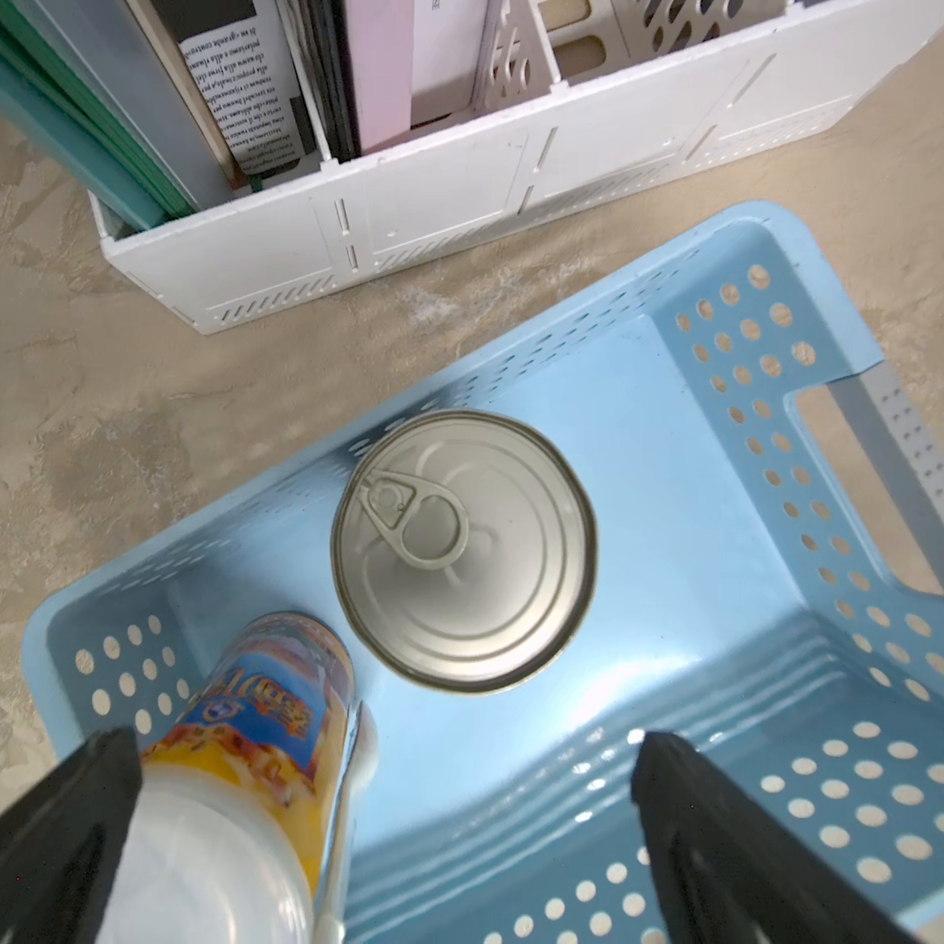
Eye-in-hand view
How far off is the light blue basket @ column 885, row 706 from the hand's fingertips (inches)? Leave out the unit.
9.8

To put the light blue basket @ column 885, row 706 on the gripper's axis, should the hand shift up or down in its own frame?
down

